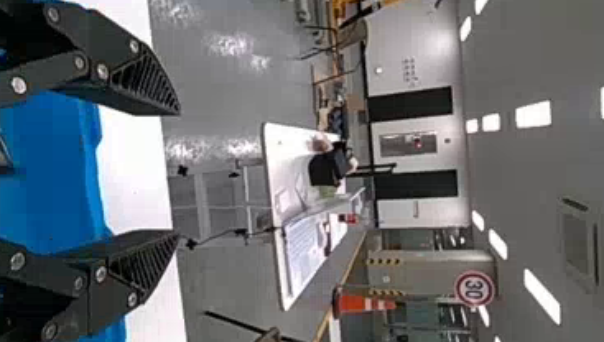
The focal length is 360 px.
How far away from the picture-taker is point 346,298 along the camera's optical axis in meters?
4.694

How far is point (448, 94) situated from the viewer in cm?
924.4

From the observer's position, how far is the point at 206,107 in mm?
2132

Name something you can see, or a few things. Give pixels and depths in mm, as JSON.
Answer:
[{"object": "blue bin", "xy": [55, 175], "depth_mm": 314}]

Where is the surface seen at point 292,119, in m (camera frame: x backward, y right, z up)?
(-3.649, -0.102, 0.531)

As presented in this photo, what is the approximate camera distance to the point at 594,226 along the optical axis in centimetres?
326.1

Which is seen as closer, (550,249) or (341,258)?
(550,249)

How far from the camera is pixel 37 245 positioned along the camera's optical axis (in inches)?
12.54

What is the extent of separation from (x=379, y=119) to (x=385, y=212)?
259.1 centimetres

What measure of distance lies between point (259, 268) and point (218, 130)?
1075mm

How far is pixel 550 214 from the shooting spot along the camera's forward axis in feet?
13.978

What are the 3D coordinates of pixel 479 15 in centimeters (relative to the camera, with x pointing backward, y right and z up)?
(-696.8, 346.8, 304.4)

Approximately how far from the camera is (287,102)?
11.623ft

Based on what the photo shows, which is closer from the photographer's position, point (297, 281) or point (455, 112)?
point (297, 281)

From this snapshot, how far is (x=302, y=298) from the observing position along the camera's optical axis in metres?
3.619

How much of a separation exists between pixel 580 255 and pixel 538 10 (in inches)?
112.12

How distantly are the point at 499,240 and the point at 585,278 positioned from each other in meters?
3.376

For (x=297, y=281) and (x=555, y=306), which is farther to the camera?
(x=555, y=306)
